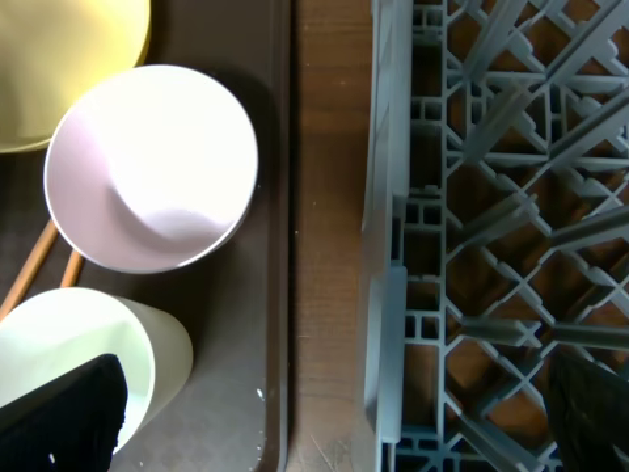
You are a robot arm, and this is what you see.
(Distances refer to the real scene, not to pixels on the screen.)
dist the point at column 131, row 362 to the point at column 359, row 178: 6.6 inches.
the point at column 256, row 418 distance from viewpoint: 9.9 inches.
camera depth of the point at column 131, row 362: 7.8 inches.
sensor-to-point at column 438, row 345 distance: 9.7 inches.
